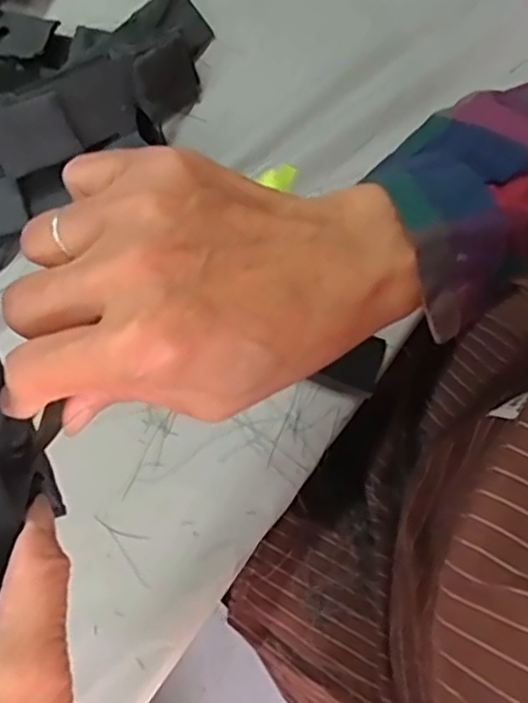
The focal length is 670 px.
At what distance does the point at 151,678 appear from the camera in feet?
1.37

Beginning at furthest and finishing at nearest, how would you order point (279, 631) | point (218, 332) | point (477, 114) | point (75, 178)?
point (279, 631), point (477, 114), point (75, 178), point (218, 332)

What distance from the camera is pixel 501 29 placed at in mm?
525

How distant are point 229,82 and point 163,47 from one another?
2.69 inches

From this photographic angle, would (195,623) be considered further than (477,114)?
Yes

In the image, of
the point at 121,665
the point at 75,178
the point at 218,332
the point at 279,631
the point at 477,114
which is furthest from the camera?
the point at 279,631

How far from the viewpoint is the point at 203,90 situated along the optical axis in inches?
19.50

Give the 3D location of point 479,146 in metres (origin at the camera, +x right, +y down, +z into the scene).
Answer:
(0.082, -0.078, 0.252)

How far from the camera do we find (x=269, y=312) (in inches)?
8.03

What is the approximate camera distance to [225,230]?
0.670ft

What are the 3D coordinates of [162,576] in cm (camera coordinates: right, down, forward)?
(-6.4, 14.1, 43.1)

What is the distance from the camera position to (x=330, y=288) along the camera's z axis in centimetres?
21.3

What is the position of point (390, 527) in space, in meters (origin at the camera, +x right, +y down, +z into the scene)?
(0.091, 0.126, 0.493)

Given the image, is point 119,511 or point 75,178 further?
point 119,511

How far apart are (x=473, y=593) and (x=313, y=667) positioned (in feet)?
0.81

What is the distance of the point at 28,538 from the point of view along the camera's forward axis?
23.2 centimetres

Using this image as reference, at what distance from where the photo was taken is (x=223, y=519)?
0.44 m

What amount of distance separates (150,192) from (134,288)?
3.0cm

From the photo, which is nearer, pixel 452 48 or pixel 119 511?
pixel 119 511

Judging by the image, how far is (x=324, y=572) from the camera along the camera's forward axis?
494 millimetres

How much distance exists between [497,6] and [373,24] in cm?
10.4

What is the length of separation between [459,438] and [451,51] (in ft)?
0.99
